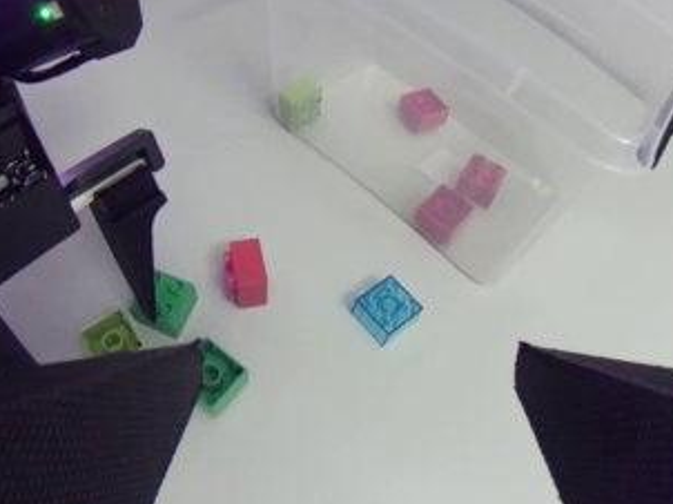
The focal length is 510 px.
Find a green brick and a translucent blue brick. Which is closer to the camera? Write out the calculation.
Green brick: pixel (223, 373), depth: about 27.4 cm
Translucent blue brick: pixel (388, 308), depth: about 31.4 cm
Compare the depths: 27.4 < 31.4
Closer: green brick
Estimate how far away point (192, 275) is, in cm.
32.4
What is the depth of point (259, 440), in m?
0.269
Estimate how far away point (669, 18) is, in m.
0.490
